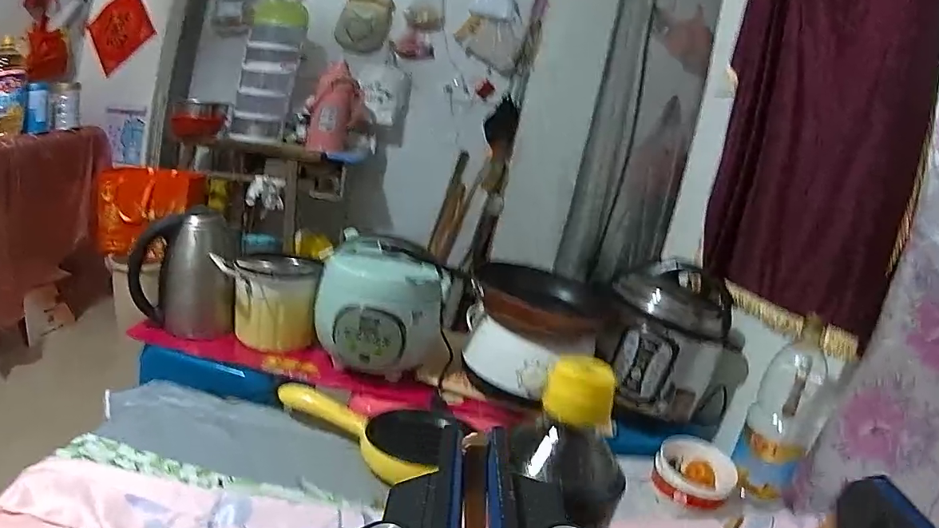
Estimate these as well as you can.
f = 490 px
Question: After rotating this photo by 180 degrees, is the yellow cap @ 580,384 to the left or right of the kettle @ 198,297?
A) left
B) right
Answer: A

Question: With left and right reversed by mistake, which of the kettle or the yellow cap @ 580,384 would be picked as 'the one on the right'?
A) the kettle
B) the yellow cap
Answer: A

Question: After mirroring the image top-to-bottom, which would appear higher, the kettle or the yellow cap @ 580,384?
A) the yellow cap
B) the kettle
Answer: A

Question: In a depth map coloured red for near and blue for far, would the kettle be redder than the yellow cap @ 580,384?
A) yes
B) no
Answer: B

